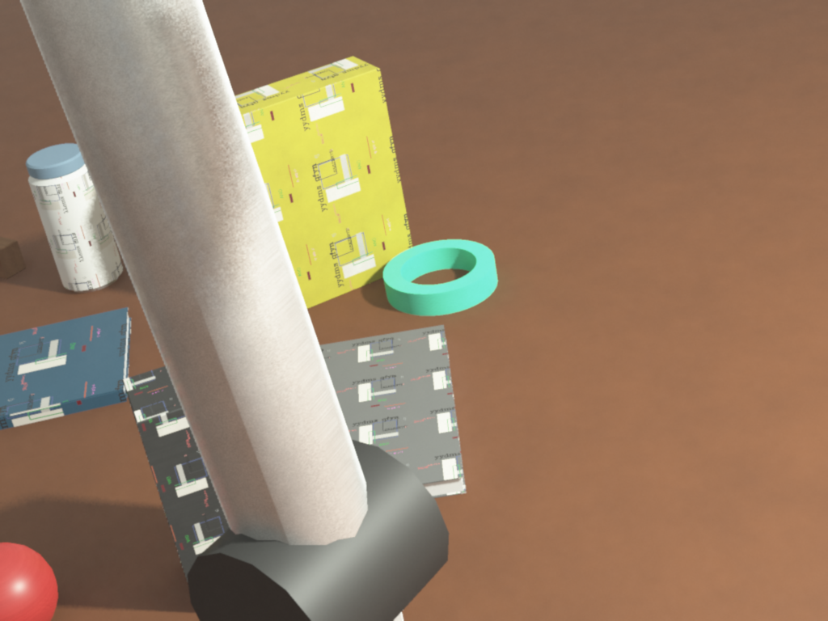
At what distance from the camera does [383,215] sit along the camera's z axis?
1337mm

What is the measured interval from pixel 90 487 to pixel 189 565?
21.5cm

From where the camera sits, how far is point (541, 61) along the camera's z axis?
6.059 ft

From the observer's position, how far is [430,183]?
1551mm

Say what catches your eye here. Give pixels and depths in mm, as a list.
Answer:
- box (330,175): 1291 mm

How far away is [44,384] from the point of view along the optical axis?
1261mm

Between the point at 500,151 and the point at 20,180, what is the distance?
0.649m

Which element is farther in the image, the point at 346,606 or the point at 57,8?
the point at 346,606

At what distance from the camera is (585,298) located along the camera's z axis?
4.138 ft

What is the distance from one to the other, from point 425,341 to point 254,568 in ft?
1.792

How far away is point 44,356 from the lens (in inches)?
51.58

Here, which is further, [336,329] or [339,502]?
[336,329]

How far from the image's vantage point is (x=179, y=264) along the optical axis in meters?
0.628

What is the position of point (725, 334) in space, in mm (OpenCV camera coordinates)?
(272, 21, 1168)

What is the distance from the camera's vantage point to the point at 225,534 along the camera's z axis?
0.721 metres

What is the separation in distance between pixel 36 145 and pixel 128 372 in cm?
71.7

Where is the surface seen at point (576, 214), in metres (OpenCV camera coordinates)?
(0.172, -0.101, 1.418)

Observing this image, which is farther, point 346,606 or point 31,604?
point 31,604
